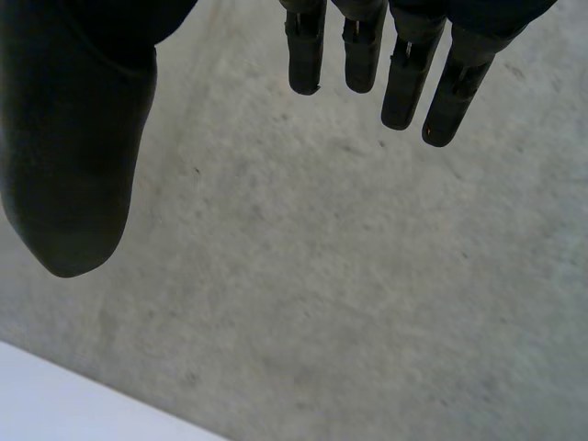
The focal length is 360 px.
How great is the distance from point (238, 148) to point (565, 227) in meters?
0.60

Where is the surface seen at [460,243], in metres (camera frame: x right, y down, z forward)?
(0.302, 0.047, 0.640)

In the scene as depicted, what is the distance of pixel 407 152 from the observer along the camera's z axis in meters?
0.65

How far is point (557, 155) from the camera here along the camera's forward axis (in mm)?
637

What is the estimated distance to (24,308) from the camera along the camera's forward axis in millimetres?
660

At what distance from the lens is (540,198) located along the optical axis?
637 millimetres

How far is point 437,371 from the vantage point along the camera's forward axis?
639mm

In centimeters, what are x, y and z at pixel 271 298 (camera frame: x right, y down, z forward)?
(-3.4, 14.4, 64.8)

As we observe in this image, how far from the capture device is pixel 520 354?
0.64 m

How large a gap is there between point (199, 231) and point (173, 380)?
27.5cm

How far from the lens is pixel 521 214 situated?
2.093 feet

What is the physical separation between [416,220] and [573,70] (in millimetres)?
387

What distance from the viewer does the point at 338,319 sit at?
644 mm

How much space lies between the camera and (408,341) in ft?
2.10

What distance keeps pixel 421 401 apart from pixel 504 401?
148 mm

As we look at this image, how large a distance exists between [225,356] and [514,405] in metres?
0.52

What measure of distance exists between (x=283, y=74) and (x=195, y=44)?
0.17 m

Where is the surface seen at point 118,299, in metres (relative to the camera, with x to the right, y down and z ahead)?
(-0.314, 0.150, 0.656)
